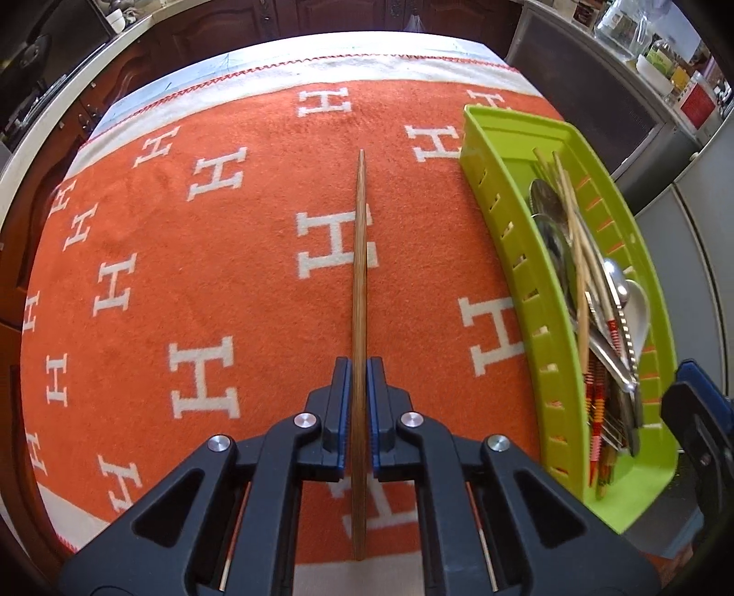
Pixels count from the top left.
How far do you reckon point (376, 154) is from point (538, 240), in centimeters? 13.0
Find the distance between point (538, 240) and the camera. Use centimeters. 11.5
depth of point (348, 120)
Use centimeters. 20.5
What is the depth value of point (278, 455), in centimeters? 6.4
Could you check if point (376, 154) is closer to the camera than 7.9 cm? no
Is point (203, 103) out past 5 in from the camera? yes
